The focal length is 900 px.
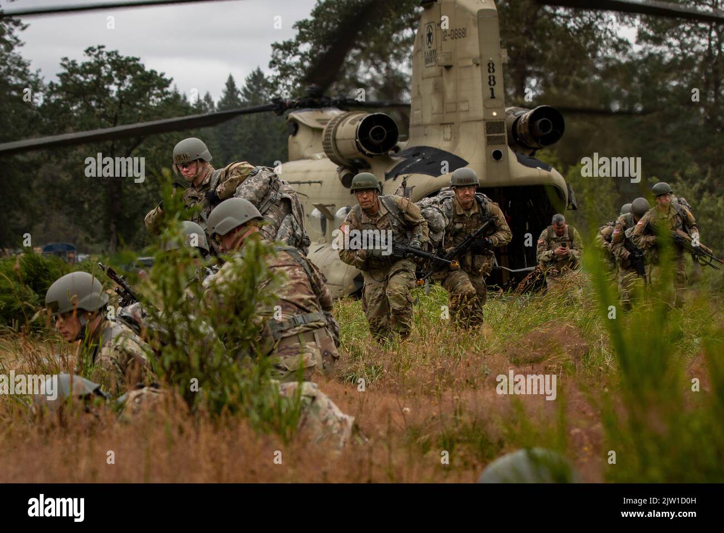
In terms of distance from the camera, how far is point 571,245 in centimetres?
1294

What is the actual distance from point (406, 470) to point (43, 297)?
8.89 meters

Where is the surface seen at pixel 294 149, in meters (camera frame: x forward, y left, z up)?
(17.38, 1.30, 2.25)

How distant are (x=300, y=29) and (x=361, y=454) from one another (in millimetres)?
18833

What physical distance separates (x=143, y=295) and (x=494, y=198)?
9.67 meters

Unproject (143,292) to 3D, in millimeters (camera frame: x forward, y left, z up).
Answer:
(4430, 1074, -128)

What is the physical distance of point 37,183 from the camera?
3725 cm

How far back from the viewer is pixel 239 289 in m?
4.41

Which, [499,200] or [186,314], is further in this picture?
[499,200]

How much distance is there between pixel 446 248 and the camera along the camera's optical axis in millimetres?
9477

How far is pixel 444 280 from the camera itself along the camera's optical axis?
928 cm

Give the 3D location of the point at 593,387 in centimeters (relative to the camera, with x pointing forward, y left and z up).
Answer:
(570, -147, -77)

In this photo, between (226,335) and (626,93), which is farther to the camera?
(626,93)

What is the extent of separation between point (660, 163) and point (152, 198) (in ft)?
55.5

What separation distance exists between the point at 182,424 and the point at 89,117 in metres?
26.7

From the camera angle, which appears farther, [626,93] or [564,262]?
[626,93]

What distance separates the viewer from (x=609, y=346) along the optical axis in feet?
25.7

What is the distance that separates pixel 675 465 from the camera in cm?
312

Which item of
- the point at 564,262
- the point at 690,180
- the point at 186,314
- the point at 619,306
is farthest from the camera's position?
the point at 690,180

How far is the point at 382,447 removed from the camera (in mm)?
4488

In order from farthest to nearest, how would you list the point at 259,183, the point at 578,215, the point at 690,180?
the point at 690,180 > the point at 578,215 > the point at 259,183

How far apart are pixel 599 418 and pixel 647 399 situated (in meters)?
1.19

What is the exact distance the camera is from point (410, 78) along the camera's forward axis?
3069 cm
